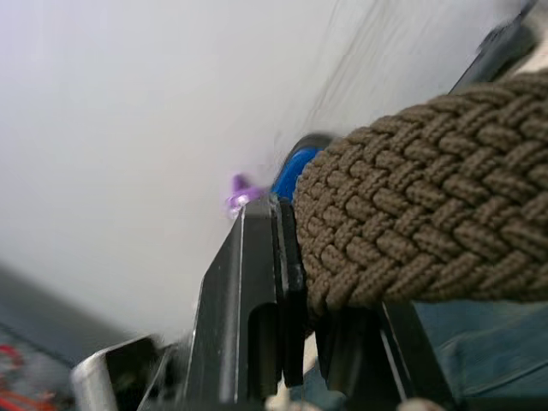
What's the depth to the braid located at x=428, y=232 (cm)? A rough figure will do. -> 6
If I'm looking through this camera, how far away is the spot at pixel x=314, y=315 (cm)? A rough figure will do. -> 6
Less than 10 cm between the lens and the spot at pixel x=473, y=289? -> yes
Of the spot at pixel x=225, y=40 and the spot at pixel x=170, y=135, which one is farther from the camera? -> spot at pixel x=170, y=135
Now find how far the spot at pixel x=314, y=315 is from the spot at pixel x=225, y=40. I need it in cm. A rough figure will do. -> 65
